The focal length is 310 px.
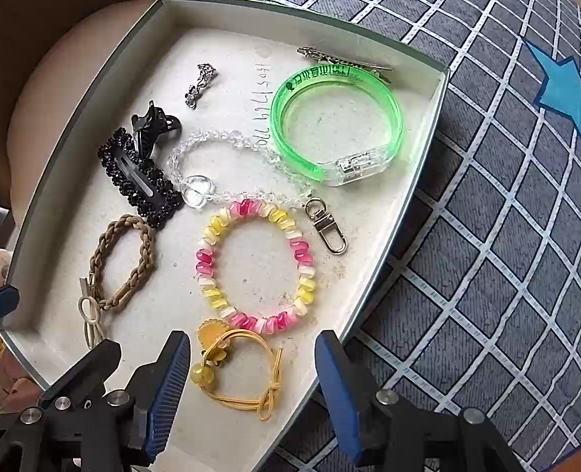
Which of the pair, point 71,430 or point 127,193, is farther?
point 127,193

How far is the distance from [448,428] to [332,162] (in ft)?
0.434

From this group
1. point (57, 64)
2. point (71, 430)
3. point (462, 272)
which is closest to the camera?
point (71, 430)

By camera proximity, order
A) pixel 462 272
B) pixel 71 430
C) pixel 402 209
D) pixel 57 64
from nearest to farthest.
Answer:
pixel 71 430
pixel 402 209
pixel 462 272
pixel 57 64

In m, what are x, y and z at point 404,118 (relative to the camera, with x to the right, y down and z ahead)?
(0.073, -0.074, 0.175)

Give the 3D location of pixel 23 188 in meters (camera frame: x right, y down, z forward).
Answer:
(-0.415, -0.088, 0.348)

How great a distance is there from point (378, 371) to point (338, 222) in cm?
8.8

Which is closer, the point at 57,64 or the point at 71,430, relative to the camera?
the point at 71,430

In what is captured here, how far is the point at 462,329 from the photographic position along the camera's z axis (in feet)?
0.517

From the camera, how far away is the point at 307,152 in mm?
175

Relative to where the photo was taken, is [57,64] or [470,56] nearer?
[470,56]

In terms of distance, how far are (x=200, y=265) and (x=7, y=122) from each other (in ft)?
1.956

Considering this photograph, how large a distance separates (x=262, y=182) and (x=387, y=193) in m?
0.071

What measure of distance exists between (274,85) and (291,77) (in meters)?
0.020

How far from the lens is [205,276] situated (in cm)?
16.5

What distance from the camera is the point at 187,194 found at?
176mm

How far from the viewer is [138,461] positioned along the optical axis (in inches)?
2.12

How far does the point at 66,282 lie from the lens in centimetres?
17.9

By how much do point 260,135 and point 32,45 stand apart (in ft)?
1.946

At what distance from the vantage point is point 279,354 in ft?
0.505

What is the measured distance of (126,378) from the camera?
16.6 centimetres

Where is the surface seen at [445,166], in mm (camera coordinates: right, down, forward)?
(97, -44, 171)

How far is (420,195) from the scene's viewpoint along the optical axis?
171 mm
